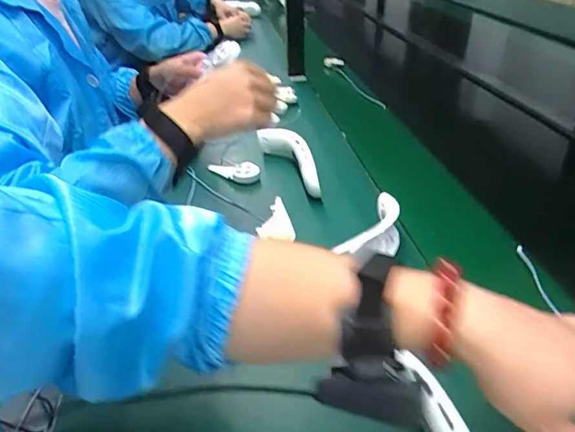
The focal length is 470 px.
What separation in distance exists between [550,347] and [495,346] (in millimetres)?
36

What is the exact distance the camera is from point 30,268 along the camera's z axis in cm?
24.4

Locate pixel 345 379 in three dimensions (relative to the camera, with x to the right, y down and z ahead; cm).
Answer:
(3.9, 10.9, 31.4)

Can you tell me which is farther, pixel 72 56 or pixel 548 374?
pixel 72 56

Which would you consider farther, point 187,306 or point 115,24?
point 115,24

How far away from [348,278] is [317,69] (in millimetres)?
1183

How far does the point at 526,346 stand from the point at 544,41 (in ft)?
5.046

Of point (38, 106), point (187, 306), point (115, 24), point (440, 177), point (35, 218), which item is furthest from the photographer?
point (115, 24)

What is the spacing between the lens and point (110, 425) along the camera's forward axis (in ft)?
1.266

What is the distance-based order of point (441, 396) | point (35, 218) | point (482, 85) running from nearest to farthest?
point (35, 218), point (441, 396), point (482, 85)

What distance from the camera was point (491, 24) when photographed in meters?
1.728

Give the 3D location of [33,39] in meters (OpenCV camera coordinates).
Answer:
(-0.307, -0.214, 0.568)

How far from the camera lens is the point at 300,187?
0.749 m

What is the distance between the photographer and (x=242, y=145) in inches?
33.09

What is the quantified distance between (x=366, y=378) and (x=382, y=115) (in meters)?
0.789

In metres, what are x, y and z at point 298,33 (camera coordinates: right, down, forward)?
(0.029, -0.464, 1.198)

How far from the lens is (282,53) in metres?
1.815

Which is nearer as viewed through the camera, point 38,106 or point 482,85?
point 38,106

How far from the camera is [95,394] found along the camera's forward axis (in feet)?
0.958

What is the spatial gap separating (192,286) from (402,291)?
12.6 centimetres

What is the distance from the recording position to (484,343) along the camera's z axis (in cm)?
26.4

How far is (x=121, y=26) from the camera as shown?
1.424 metres

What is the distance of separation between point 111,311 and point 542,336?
0.251m
